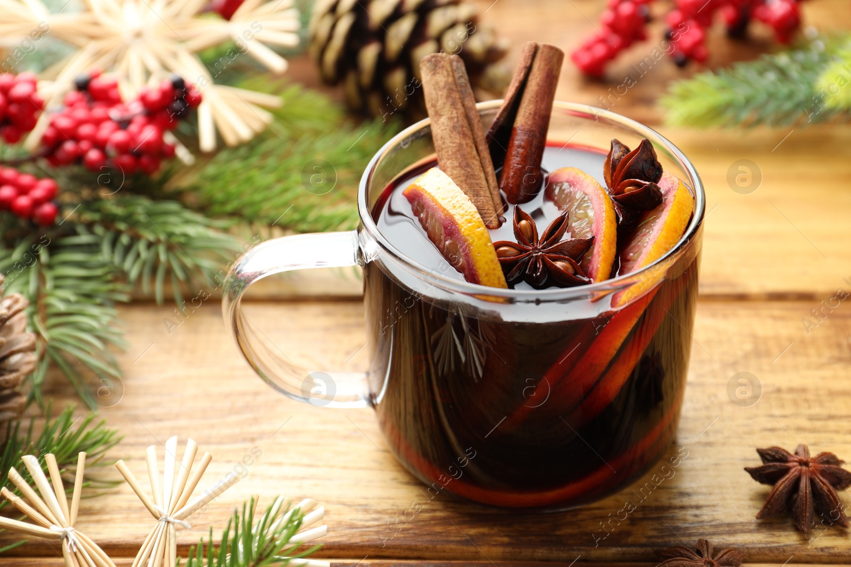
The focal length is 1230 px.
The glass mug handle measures 1.4 inches across.
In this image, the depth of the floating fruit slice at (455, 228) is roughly 11.2 inches.
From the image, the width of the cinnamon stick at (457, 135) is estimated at 0.5 inches.
